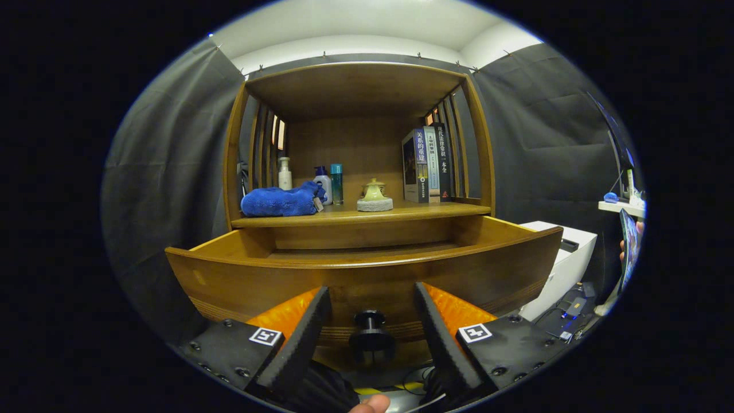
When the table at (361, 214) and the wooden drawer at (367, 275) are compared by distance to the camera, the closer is the wooden drawer.
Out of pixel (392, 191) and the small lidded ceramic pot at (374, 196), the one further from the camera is pixel (392, 191).
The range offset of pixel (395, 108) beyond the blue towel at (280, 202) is twenty-two centimetres.
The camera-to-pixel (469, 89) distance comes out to thirty-three centimetres.
